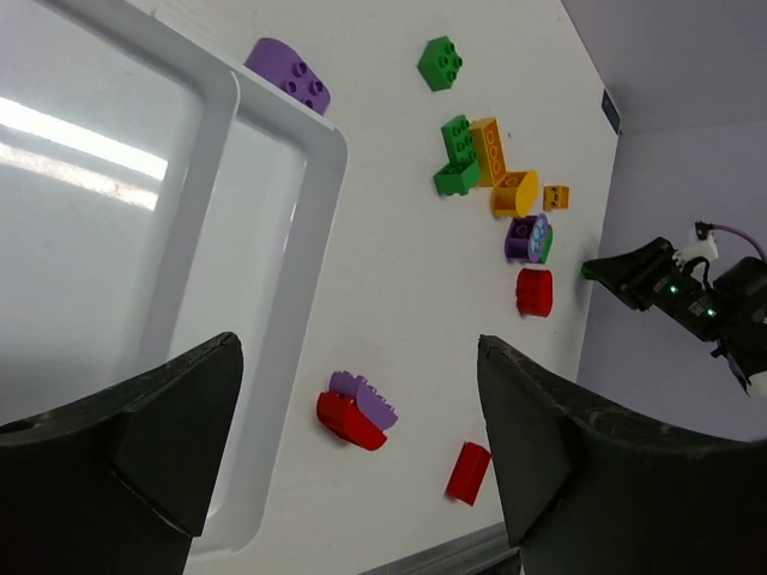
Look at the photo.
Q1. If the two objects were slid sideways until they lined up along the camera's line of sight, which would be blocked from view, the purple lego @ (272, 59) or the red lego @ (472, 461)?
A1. the red lego

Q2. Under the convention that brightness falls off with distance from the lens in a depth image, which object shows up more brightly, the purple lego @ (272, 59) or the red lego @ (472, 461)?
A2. the purple lego

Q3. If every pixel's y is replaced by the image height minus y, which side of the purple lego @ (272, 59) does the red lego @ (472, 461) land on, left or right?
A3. right

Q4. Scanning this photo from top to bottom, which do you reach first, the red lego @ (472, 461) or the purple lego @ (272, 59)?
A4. the purple lego

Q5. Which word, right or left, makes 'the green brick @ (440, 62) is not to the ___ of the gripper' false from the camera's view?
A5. right

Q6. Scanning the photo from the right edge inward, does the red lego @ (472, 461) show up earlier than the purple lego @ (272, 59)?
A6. yes

